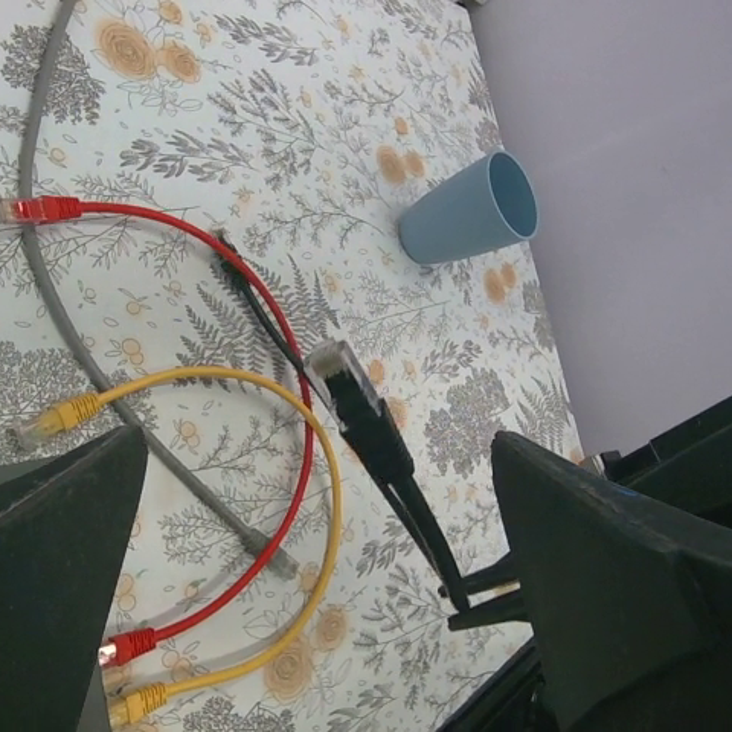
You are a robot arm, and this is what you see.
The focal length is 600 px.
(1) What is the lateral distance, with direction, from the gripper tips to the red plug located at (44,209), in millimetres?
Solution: 148mm left, approximately.
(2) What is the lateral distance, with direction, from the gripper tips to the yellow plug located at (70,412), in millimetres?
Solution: 127mm left, approximately.
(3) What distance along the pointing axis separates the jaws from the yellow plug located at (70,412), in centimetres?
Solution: Close to 9.5cm.
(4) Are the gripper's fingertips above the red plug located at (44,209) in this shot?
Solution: No.
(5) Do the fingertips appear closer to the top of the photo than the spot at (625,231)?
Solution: No.
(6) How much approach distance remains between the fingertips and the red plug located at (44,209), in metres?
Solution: Still 0.188m.
